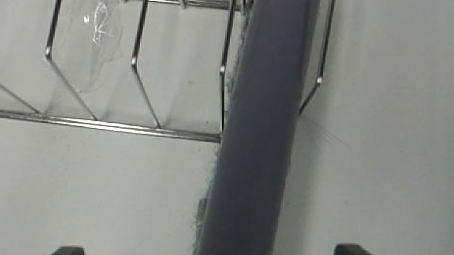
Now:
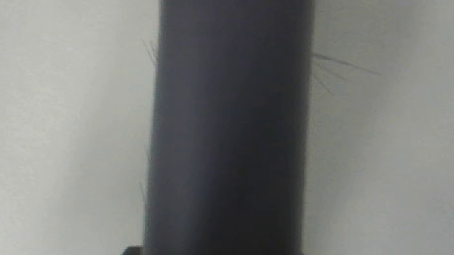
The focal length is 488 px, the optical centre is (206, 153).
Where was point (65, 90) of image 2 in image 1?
out of view
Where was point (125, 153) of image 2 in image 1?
out of view
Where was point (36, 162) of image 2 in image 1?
out of view
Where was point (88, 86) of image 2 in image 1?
out of view
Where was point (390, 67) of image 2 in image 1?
out of view
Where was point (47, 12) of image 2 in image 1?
out of view
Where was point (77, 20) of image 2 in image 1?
out of view
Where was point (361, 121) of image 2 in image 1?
out of view
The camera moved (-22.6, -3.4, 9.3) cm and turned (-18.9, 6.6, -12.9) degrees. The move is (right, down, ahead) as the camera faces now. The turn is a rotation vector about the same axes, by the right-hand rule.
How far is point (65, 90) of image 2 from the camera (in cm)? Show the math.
Match in image 1: out of view, so can't triangulate
Estimated depth ≈ 18.1 cm
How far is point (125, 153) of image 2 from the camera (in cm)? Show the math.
Match in image 1: out of view, so can't triangulate
Estimated depth ≈ 18.7 cm
